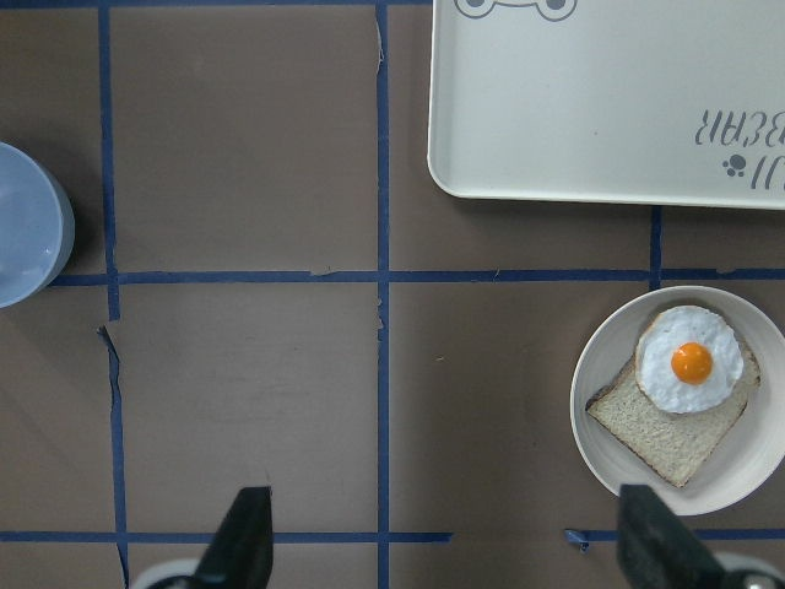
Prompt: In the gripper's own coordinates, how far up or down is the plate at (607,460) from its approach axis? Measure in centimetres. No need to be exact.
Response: 13 centimetres down

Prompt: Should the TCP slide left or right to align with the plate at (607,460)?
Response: Right

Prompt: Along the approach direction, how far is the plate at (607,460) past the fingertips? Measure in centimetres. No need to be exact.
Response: Around 33 centimetres

